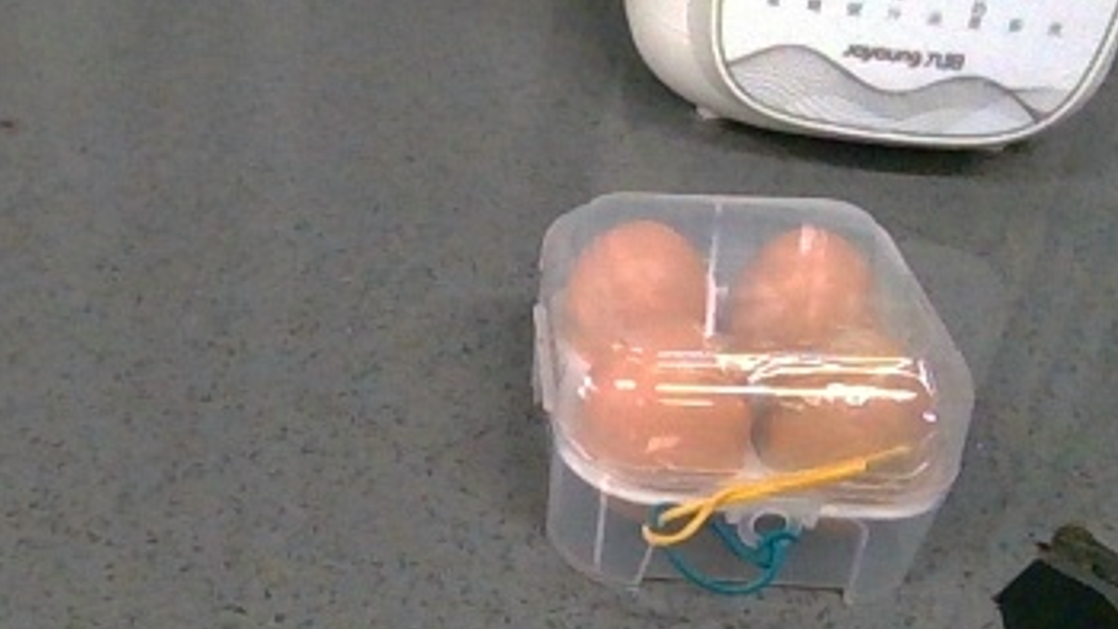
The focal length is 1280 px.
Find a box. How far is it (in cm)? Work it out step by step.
Pixel: (749, 375)
Opposite edges: (536, 384), (970, 405)
Apparent span = sqrt((970 - 536)^2 + (405 - 384)^2) = 435 px
True span: about 10.2 cm
Depth = focal length * true span / apparent span = 1280 * 10.2 / 435 = 30.0 cm
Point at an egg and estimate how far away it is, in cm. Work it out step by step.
Pixel: (806, 288)
Opposite edges: (733, 287), (873, 287)
Apparent span = 873 - 733 = 140 px
True span: about 3.7 cm
Depth = focal length * true span / apparent span = 1280 * 3.7 / 140 = 33.8 cm
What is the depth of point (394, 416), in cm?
37.1
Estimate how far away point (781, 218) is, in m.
0.359
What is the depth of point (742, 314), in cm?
34.1
